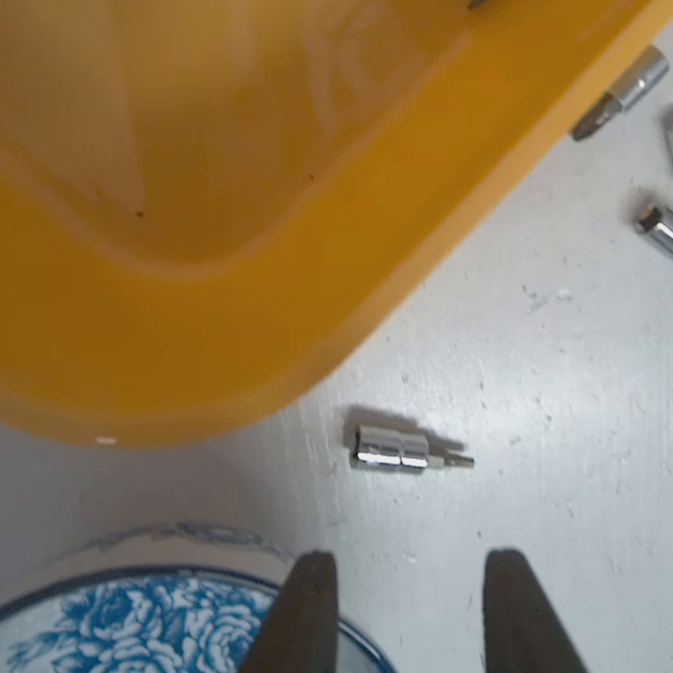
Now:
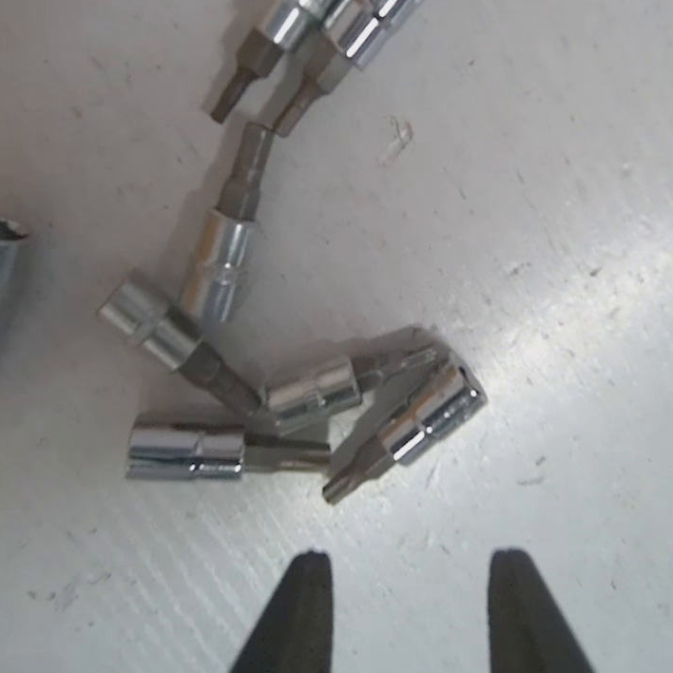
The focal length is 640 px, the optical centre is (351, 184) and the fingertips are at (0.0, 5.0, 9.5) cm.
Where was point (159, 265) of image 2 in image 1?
out of view
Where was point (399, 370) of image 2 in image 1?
out of view
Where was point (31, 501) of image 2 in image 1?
[565, 228]
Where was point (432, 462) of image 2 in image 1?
out of view
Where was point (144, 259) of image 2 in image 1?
out of view
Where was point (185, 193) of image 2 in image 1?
out of view
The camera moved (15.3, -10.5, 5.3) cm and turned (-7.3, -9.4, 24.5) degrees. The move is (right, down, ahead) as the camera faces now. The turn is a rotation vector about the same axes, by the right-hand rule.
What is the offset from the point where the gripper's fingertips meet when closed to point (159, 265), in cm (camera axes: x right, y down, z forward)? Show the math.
Same point in image 1: out of view, so can't triangulate
Depth ~ 12.3 cm
Right of the camera = (x - centre x) * depth / focal length = (159 - 351) * 12.3 / 640 = -3.7 cm
Down from the camera = (y - centre y) * depth / focal length = (265 - 184) * 12.3 / 640 = 1.6 cm
From the fingertips = (right, down, depth) - fingertips = (-3.7, 1.6, 12.3) - (0.0, 5.0, 9.5) = (-3.7, -3.4, 2.8) cm
Would the fingertips close on that exact spot? no
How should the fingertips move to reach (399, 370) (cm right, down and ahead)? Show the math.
Same point in image 1: out of view, so can't triangulate
Depth ~ 12.7 cm
Right of the camera ~ 0.9 cm
Down from the camera ~ 3.5 cm
From the fingertips = (right, down, depth) - fingertips = (0.9, 3.5, 12.7) - (0.0, 5.0, 9.5) = (0.9, -1.5, 3.2) cm
Would the fingertips close on that exact spot? no
